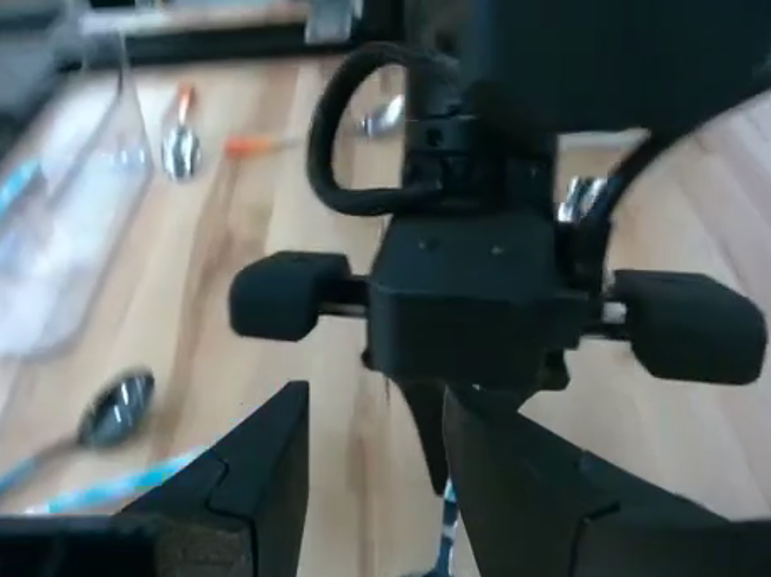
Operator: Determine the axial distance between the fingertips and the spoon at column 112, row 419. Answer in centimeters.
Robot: Roughly 16.6 centimeters ahead of the tips.
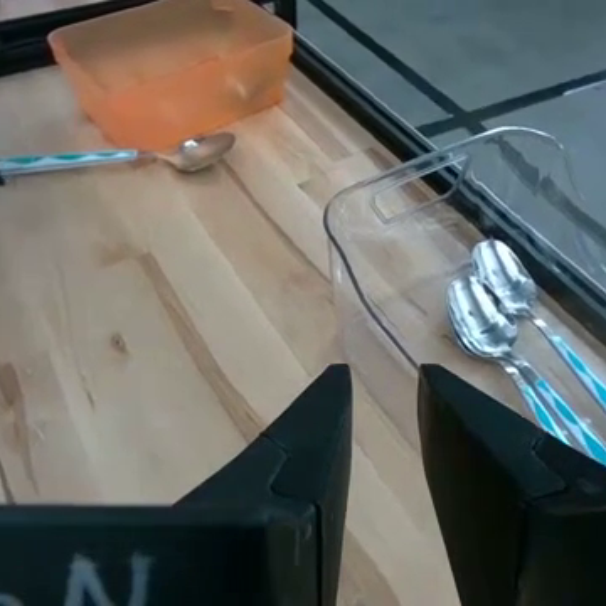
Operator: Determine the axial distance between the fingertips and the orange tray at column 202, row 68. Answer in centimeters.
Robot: Roughly 40.0 centimeters ahead of the tips.
